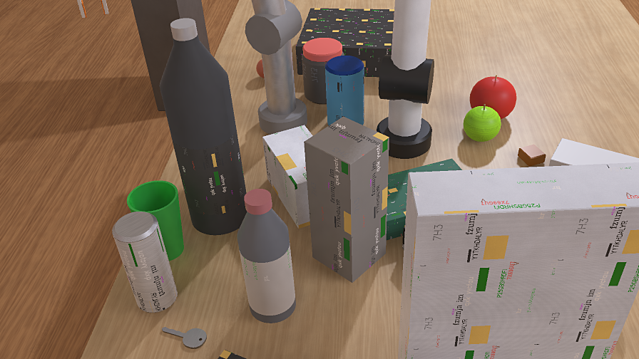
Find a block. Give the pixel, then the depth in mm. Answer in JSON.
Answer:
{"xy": [531, 155], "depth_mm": 988}

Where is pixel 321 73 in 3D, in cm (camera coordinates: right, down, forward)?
(0.5, -19.5, 112.4)

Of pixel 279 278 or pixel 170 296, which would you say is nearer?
pixel 279 278

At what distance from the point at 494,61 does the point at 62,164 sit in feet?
5.157

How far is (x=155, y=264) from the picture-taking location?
0.744 m

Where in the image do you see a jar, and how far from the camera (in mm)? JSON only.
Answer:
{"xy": [316, 66], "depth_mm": 1118}

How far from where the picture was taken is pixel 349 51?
1.218 metres

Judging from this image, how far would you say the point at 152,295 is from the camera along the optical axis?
2.525 ft

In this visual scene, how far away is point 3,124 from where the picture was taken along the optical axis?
2.405 metres

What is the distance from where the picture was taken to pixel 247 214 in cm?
69.1

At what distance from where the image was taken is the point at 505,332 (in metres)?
0.539

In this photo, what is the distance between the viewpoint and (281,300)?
2.466 feet

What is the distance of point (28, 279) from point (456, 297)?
61.61 inches

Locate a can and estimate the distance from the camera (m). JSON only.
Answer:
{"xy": [345, 89], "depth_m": 1.035}

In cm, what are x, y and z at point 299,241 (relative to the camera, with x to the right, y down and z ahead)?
(-2.8, 9.0, 88.4)

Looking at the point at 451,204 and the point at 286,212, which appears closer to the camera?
the point at 451,204

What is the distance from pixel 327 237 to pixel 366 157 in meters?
0.143

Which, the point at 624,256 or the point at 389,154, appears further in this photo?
the point at 389,154

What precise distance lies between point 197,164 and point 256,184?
0.183m

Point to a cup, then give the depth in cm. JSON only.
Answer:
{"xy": [165, 216], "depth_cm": 80.9}

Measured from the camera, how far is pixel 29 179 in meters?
2.118
